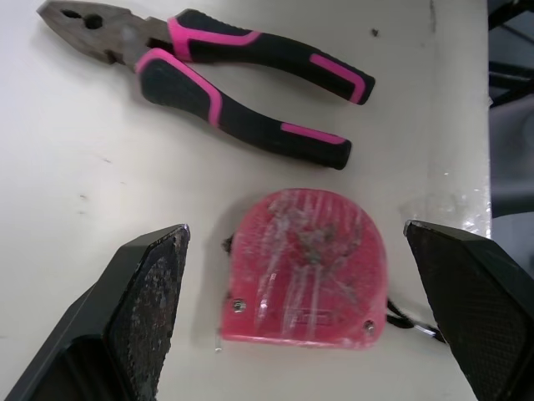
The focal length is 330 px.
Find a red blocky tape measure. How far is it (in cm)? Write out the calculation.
Location: (309, 276)
Edges: (301, 345), (314, 189)
Size in the image = √((314 − 301)² + (345 − 189)²) = 157 px
Real size ≈ 5.2 cm
Depth = focal length × real size / size in the image = 330 × 5.2 / 157 = 10.9 cm
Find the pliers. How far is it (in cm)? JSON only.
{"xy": [106, 32], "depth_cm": 13.9}
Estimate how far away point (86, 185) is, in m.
0.13
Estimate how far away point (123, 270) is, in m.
0.07
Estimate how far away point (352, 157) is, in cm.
14.1
